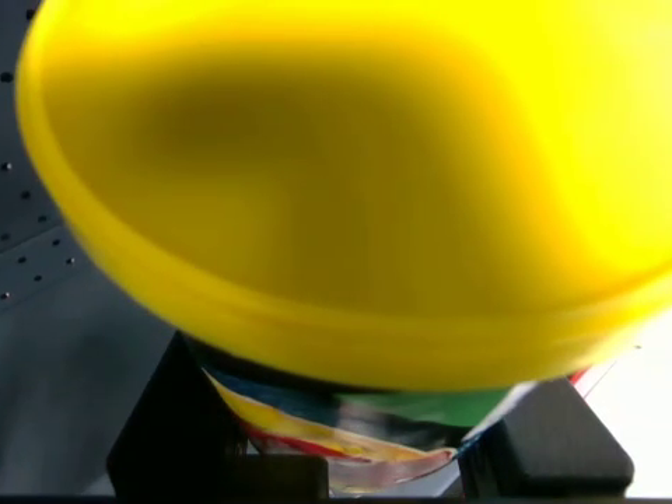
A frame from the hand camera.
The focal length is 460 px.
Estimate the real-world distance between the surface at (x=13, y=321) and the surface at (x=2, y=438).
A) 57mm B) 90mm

B

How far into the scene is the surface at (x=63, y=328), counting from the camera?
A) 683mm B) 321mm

B

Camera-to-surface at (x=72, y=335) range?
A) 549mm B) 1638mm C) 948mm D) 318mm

D

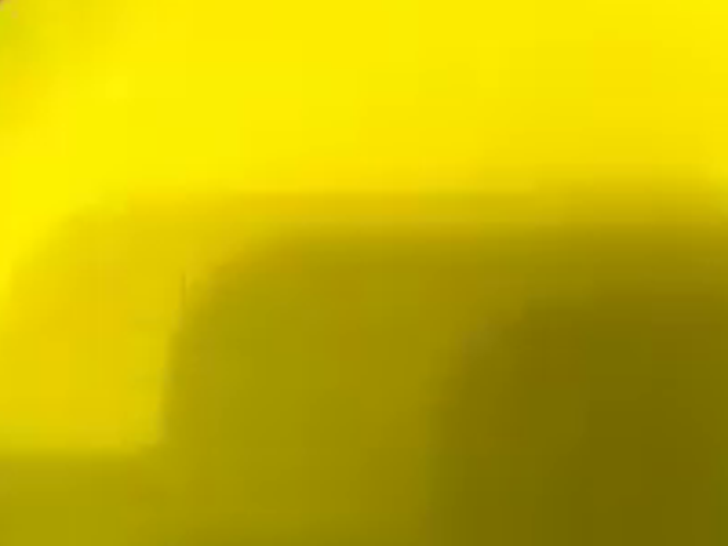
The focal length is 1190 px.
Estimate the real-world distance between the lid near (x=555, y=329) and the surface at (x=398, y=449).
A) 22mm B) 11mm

B

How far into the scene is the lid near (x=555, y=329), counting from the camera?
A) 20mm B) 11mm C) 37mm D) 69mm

D

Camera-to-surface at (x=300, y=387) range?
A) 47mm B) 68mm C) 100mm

B

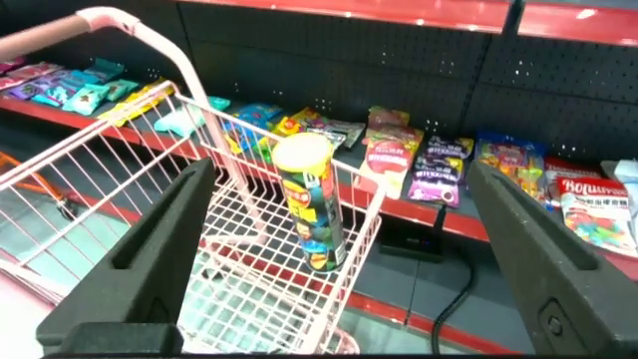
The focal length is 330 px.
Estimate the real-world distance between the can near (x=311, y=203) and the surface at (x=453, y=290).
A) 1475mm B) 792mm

B

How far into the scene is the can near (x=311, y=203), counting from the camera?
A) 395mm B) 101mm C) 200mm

A

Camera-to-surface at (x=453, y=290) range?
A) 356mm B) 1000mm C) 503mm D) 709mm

B

